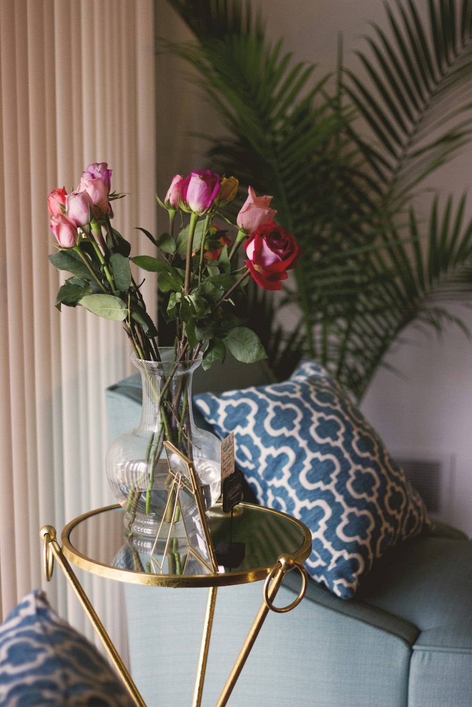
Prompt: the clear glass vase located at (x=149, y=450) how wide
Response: 14 cm

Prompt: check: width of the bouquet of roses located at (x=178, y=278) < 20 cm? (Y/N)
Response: N

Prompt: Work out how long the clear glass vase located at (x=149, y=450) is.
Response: 25 cm

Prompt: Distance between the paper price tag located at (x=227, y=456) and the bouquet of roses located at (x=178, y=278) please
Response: 24 cm

